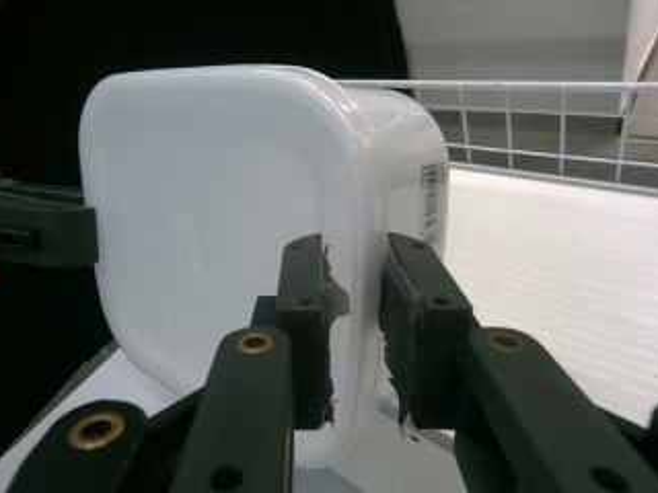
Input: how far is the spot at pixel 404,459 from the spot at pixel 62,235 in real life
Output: 11.2 in
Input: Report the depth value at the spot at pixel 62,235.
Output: 6.4 in
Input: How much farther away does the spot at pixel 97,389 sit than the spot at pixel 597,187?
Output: 10.9 in
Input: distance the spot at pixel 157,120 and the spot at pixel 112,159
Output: 1.2 in
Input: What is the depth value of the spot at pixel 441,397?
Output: 3.1 in
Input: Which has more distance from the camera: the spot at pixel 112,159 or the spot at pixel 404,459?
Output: the spot at pixel 404,459
